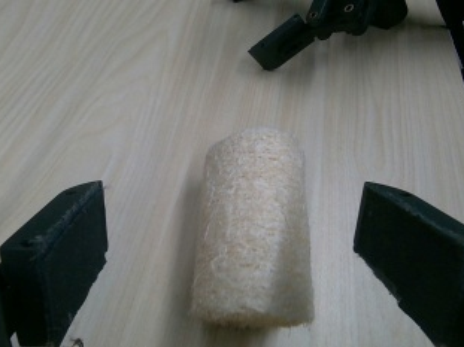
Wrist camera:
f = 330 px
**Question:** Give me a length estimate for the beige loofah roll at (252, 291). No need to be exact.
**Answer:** 8cm

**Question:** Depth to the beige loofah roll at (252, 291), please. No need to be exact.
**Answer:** 11cm

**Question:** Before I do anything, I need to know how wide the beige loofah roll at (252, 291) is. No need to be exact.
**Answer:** 4cm

